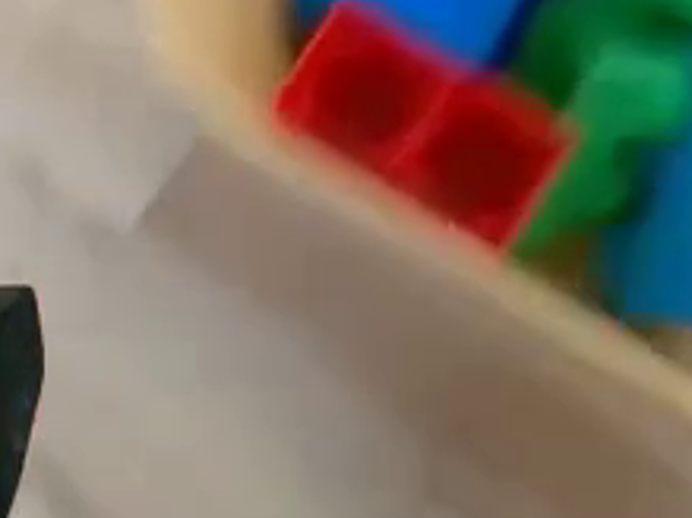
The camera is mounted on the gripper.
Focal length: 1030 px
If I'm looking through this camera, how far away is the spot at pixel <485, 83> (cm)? 23.5 cm
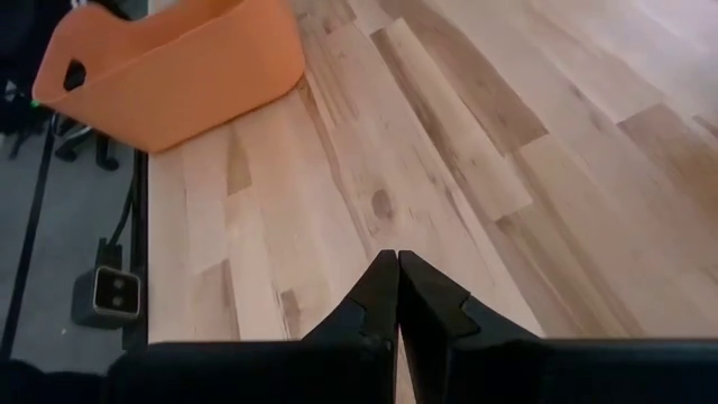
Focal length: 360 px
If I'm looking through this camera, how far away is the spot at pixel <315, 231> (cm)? 33.1 cm
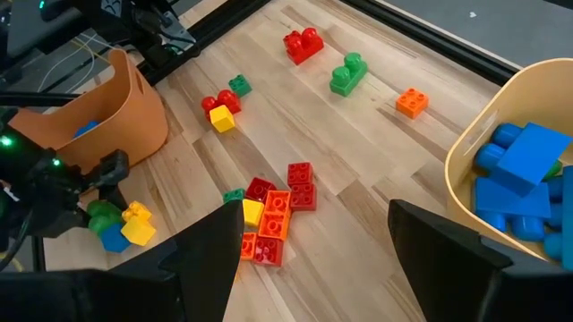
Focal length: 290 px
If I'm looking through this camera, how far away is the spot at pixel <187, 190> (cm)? 47.6 cm
